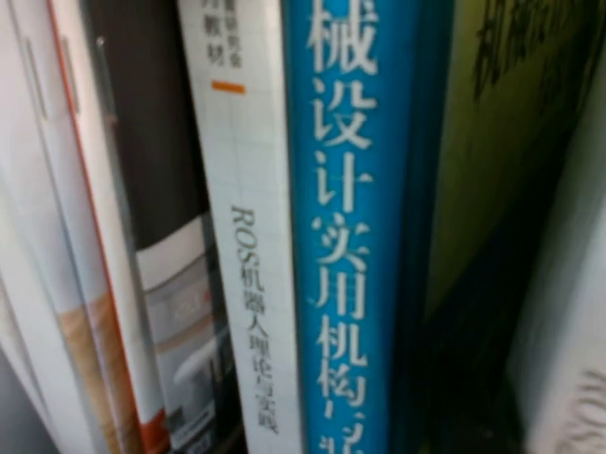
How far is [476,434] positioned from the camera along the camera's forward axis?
0.084 m

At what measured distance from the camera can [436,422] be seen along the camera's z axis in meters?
0.089

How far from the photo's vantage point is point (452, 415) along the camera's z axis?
0.089m
